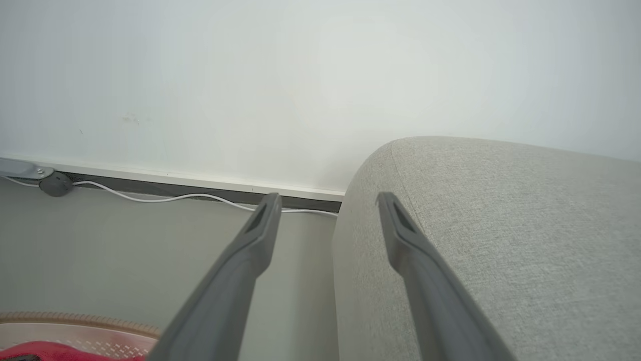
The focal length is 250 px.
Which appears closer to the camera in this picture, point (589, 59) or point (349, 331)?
point (349, 331)

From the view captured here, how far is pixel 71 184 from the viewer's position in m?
0.53

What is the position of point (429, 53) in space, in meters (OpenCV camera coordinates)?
(0.172, -0.197, 0.384)

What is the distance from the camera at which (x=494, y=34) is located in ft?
1.19

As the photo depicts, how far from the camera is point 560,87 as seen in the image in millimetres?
408

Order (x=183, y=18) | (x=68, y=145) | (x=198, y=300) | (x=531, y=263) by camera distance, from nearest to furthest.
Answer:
1. (x=198, y=300)
2. (x=531, y=263)
3. (x=183, y=18)
4. (x=68, y=145)

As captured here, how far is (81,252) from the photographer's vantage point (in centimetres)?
43.2

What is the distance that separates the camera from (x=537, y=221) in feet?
0.59

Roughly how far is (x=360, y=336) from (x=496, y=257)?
13.3 centimetres

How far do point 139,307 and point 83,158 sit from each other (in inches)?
13.94

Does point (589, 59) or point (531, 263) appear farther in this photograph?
point (589, 59)

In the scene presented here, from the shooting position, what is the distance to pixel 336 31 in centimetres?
36.8

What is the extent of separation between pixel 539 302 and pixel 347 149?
39.1 centimetres

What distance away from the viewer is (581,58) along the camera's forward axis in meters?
0.38

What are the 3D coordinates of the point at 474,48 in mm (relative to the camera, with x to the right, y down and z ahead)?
(240, -202, 378)

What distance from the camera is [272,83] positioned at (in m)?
0.42

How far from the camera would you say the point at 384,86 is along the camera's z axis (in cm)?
41.9

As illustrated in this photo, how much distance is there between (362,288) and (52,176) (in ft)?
2.21

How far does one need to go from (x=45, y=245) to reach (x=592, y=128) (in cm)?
105.4

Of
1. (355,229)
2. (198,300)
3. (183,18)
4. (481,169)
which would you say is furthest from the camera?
(183,18)

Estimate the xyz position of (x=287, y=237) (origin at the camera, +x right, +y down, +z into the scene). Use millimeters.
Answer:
(-66, 121, 519)

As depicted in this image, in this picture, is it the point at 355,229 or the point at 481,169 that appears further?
the point at 355,229

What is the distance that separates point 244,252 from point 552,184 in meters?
0.27
